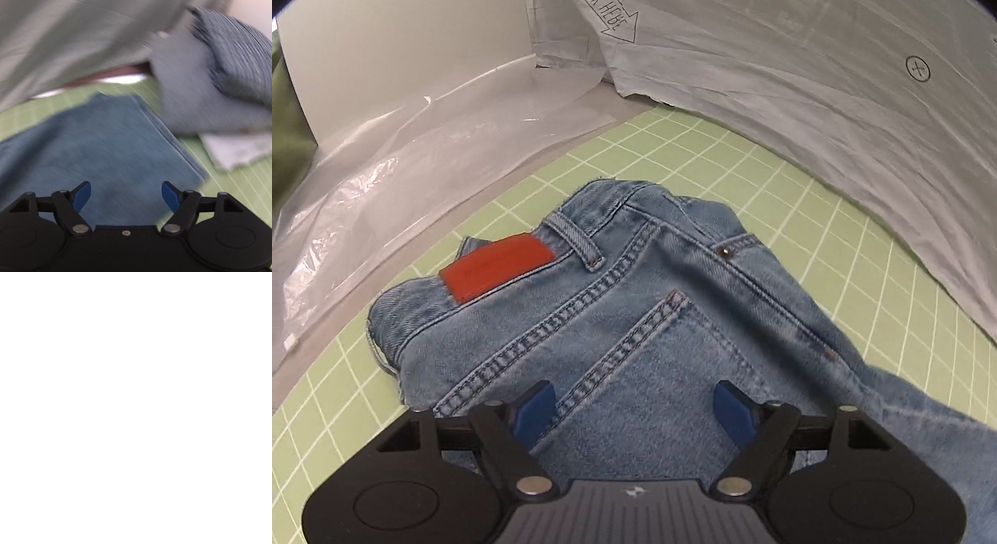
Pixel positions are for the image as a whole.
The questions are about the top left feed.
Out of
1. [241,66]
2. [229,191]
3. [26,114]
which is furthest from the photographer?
[26,114]

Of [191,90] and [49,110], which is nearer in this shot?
[191,90]

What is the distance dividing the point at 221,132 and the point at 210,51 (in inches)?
5.61

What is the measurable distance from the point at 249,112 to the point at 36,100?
0.42 metres

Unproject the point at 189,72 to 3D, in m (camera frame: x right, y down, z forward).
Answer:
(0.089, -0.104, 0.231)

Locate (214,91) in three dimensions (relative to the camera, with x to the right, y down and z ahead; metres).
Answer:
(0.126, -0.073, 0.219)

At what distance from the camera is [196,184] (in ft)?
0.70

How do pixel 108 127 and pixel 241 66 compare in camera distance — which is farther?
pixel 108 127

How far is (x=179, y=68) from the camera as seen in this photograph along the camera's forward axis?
0.24 metres

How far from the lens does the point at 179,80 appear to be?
232 mm

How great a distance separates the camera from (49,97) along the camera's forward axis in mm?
293

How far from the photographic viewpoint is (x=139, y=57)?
0.37 meters

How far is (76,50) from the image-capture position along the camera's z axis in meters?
0.28

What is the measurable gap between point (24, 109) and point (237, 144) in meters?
0.42

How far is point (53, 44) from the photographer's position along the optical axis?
0.782 ft

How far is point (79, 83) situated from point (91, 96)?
75mm

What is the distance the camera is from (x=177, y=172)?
216 millimetres
